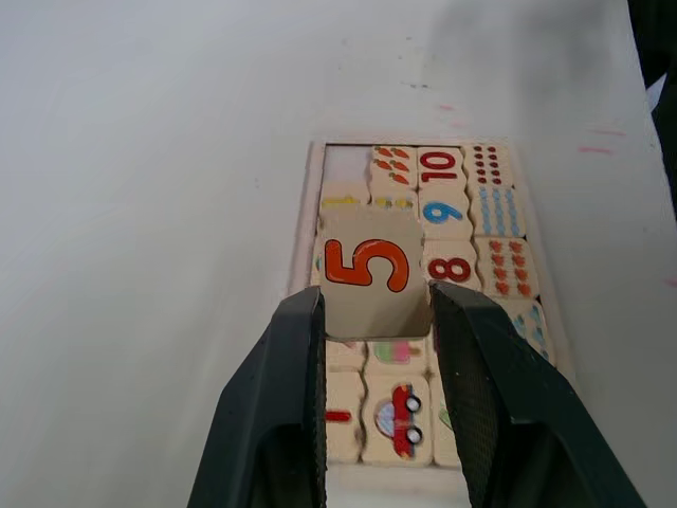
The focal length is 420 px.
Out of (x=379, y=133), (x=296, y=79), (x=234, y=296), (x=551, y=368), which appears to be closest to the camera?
(x=551, y=368)

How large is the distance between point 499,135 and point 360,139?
0.091 m

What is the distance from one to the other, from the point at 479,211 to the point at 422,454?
0.423 feet

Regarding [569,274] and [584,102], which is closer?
[569,274]

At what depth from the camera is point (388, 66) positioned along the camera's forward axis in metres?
0.315

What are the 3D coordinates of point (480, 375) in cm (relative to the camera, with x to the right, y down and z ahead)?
(2.3, 2.0, 6.7)

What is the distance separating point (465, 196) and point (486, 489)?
18.8cm

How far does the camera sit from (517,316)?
19.2cm

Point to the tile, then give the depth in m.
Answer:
(368,265), 0.102 m

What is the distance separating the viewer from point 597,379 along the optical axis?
0.590ft

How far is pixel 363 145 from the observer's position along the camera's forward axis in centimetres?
26.6

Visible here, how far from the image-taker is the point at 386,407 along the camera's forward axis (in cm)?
17.1

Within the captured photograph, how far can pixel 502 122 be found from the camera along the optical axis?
0.277 meters

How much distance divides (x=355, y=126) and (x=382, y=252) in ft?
0.634

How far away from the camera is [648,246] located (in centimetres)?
21.9

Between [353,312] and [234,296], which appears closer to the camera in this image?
[353,312]

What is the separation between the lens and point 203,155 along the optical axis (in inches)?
10.43

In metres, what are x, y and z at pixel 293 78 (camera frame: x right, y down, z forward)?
(-0.034, -0.130, 0.309)
